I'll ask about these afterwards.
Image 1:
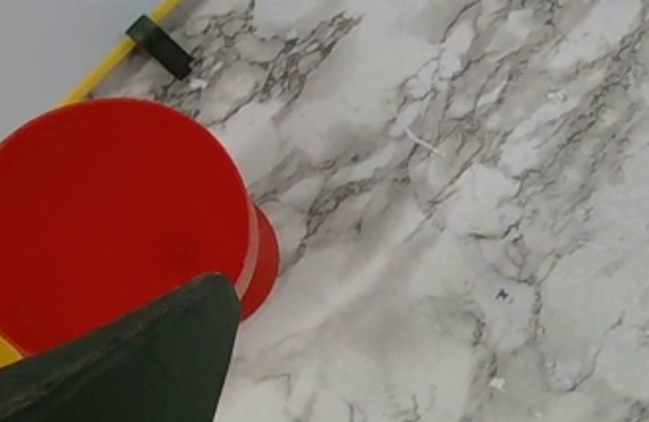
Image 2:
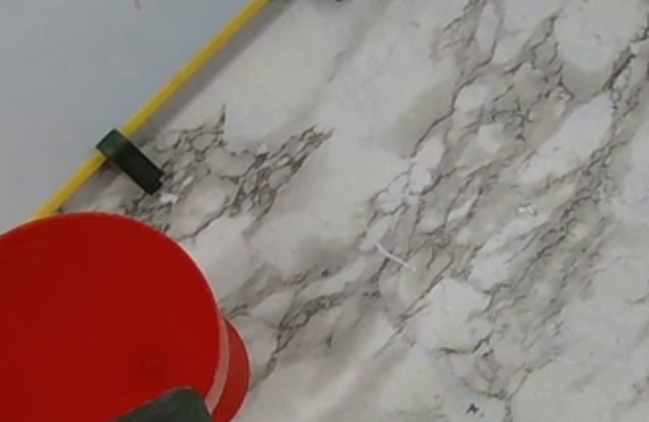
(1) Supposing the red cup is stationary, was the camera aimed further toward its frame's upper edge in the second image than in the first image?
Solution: yes
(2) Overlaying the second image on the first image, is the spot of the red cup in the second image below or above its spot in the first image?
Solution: below
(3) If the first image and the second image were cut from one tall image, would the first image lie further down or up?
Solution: down
